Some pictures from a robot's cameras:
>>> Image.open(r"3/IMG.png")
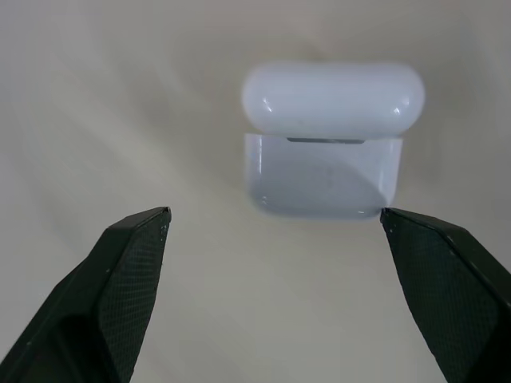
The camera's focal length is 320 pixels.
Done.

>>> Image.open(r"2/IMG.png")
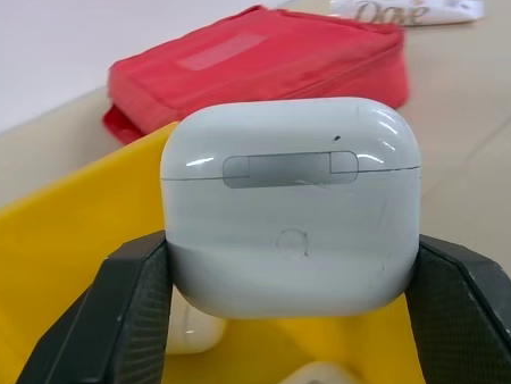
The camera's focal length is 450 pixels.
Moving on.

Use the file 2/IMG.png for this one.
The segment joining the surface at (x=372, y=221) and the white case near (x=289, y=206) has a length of 1.6 cm.
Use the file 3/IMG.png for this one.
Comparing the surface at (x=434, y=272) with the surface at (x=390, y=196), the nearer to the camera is the surface at (x=434, y=272).
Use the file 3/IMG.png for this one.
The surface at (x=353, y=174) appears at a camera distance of 9.4 cm.
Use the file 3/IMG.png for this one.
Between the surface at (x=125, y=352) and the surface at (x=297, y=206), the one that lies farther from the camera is the surface at (x=297, y=206).
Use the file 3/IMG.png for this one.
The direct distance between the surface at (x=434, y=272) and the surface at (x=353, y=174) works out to 3.5 cm.
